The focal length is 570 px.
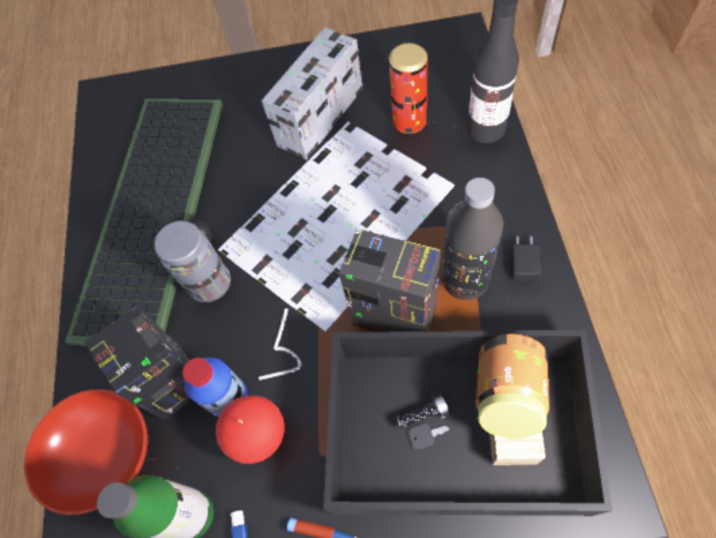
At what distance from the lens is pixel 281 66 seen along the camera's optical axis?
100.8 centimetres

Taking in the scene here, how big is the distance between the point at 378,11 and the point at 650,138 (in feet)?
3.986

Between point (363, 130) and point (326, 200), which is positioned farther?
point (363, 130)

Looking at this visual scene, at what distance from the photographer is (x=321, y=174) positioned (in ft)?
2.925

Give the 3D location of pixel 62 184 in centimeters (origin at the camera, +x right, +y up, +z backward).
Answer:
(-108.6, 31.0, -216.8)

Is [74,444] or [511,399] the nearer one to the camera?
[511,399]

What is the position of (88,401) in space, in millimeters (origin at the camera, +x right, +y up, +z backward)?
(-340, -168, -728)

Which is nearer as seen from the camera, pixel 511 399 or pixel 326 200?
pixel 511 399

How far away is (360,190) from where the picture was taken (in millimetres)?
870

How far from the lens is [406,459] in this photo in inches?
26.66

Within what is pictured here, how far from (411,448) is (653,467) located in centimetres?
115.7

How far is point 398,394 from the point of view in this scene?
715mm

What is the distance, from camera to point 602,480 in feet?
1.895

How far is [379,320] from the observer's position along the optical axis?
71.6cm

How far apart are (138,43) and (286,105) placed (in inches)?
77.84

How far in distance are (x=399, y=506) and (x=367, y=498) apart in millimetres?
84

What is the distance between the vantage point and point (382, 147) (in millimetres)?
905
